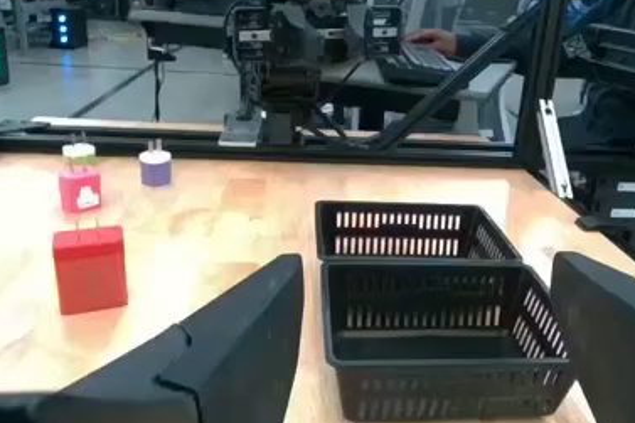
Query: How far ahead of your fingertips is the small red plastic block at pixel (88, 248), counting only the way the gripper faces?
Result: 242 millimetres in the pointing direction.
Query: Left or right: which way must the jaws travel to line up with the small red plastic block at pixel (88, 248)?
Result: Left, as far as I can tell.
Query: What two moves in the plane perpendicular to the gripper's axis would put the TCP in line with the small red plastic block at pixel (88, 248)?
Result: The gripper should go 212 millimetres left and 122 millimetres down.
